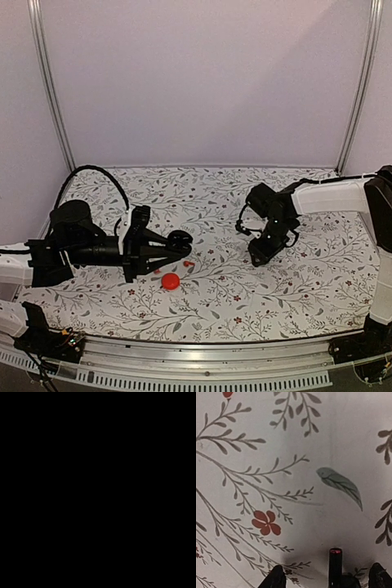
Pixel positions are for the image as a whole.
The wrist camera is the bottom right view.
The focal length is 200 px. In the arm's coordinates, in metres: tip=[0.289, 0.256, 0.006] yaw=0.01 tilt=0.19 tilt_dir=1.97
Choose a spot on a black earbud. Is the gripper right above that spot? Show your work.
Black earbud: at (339, 583)
Spot straight below the gripper: (326, 573)
Offset right in the image ~ 0.007 m
Offset up in the image ~ -0.005 m
Image right, in the arm's axes = (cos(yaw), sin(yaw)) = (cos(0.01), sin(0.01)) = (1.000, 0.010)
Image up, in the arm's axes = (-sin(yaw), cos(yaw)) = (-0.010, 1.000)
Move = offset right * image right + offset up * image up = 0.007 * (1.000, 0.010) + (-0.005) * (-0.010, 1.000) = (0.007, -0.005) m
Goal = tip + move = (0.289, 0.256) + (0.007, -0.005) = (0.296, 0.251) m
Distance to move = sqrt(0.007**2 + (-0.005)**2) = 0.009 m
Lined up (within 0.02 m)? 0.009 < 0.02, so yes
